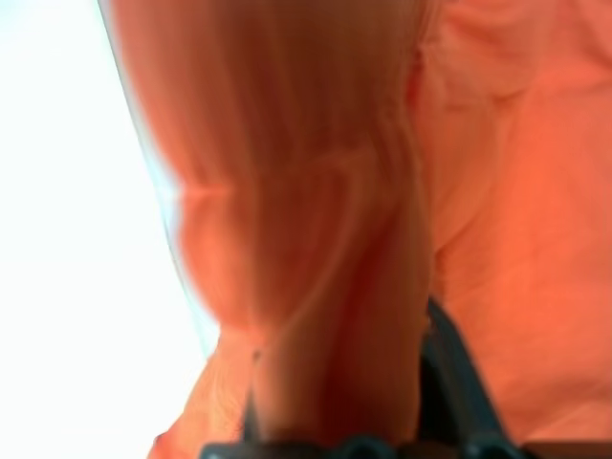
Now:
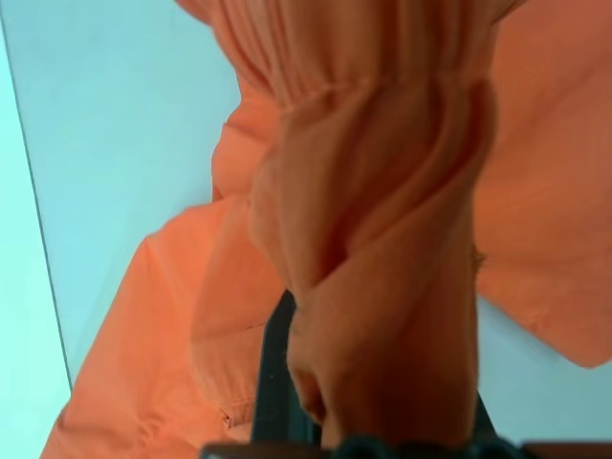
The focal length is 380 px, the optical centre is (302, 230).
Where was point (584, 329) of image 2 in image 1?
out of view
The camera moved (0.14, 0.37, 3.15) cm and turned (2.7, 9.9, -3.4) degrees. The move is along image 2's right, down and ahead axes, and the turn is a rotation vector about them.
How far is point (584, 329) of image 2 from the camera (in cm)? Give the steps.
In image 1: out of view, so can't triangulate
Depth by eye ≈ 15.1 cm
